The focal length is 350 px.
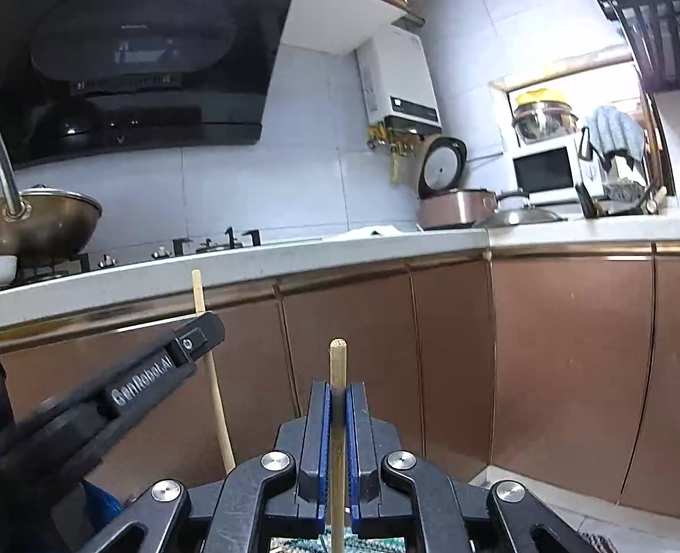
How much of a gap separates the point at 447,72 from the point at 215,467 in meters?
1.76

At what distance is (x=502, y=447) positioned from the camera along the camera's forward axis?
2.855 ft

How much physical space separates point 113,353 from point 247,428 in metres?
0.23

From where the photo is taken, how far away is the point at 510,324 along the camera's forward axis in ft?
2.74

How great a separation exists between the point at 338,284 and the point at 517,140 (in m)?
1.18

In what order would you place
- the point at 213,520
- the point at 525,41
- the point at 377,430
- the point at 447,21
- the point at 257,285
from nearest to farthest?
the point at 213,520 → the point at 377,430 → the point at 257,285 → the point at 525,41 → the point at 447,21

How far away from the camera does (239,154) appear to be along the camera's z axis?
3.521 feet

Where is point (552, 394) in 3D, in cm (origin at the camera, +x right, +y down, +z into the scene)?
(53.9, 28.9, 73.7)

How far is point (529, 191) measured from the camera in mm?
1219

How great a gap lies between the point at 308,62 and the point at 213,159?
0.60 metres

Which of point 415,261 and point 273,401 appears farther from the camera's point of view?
point 415,261

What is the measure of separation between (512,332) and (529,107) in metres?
0.92

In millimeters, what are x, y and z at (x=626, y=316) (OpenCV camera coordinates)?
(620, 72, 569)

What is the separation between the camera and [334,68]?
4.248ft

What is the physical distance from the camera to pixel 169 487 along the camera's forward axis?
60 mm

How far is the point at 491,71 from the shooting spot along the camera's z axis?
127.3cm

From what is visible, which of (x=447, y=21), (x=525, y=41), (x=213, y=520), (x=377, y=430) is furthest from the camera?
(x=447, y=21)

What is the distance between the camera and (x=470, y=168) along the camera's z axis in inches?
57.18

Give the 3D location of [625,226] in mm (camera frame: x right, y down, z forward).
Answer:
(599, -118, 555)

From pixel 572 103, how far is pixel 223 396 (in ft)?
5.06

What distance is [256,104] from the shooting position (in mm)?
976

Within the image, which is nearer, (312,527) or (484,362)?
(312,527)

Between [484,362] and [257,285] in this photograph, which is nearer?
[257,285]
